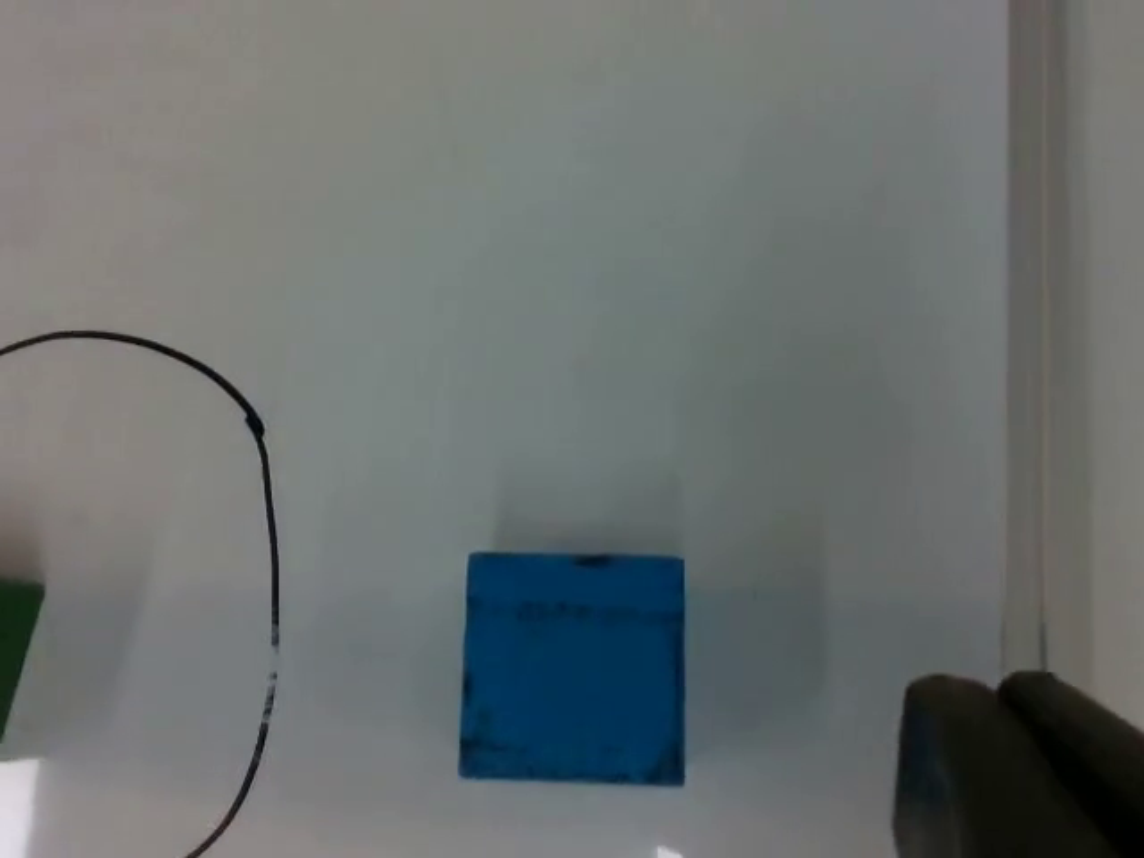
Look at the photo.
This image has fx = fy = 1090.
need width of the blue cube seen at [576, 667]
Roughly 50 mm
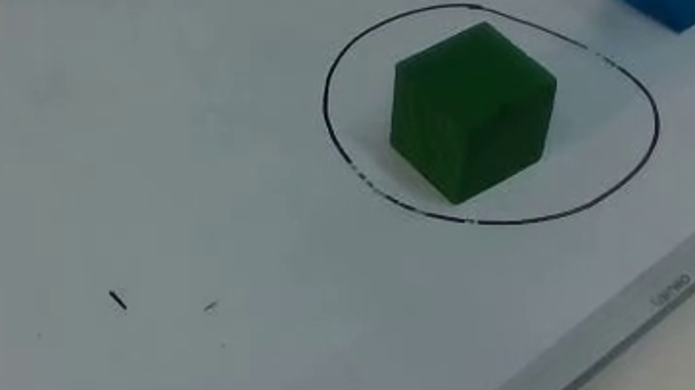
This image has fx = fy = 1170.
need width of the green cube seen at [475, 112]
Roughly 75 mm
